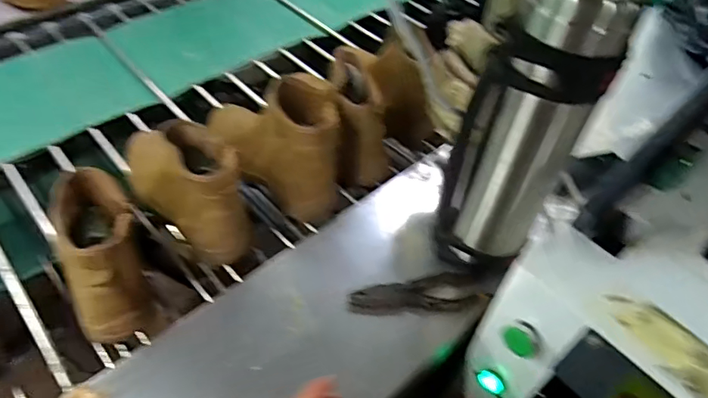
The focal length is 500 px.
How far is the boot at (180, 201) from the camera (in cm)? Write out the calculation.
Edges: (132, 134), (250, 247)
True size ≈ 23.0 cm
Apparent size = √((250 − 132)² + (247 − 134)²) = 163 px
Depth = focal length × true size ÷ apparent size = 500 × 23.0 ÷ 163 = 70.6 cm
